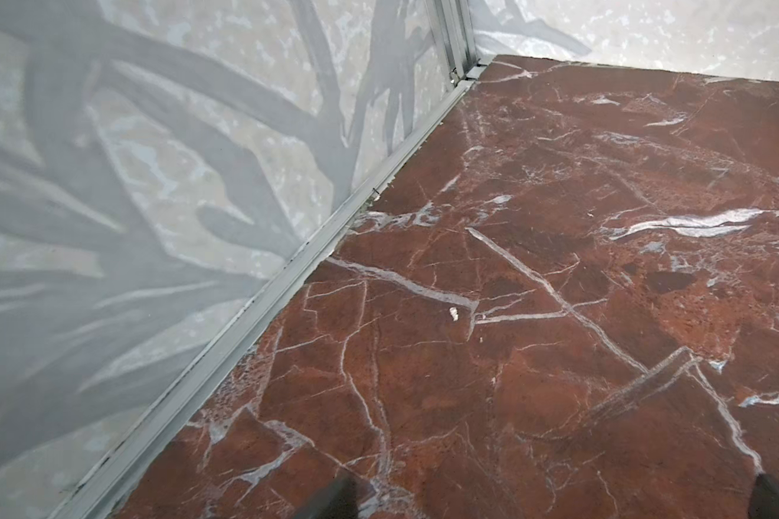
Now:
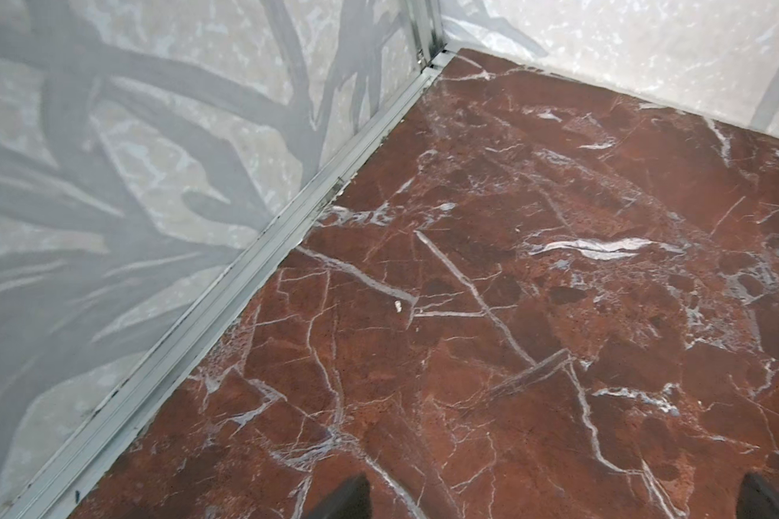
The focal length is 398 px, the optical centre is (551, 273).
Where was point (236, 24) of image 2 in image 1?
[260, 19]
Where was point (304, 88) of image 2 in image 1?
[335, 99]
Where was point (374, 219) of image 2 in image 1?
[417, 221]
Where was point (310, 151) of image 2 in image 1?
[342, 171]
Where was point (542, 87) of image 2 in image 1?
[591, 77]
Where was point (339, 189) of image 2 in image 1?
[374, 197]
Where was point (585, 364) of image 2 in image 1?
[717, 365]
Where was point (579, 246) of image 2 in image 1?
[672, 224]
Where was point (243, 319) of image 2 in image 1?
[261, 347]
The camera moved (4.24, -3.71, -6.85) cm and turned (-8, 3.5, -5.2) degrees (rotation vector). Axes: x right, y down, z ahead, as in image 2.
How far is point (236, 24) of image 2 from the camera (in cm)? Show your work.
Match in image 1: (260, 19)
Lens distortion: small, but non-square pixels can throw off triangulation
Depth by eye ≈ 29.4 cm
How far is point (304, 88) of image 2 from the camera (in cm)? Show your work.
Match in image 1: (335, 99)
Lens distortion: small, but non-square pixels can throw off triangulation
Depth by eye ≈ 36.4 cm
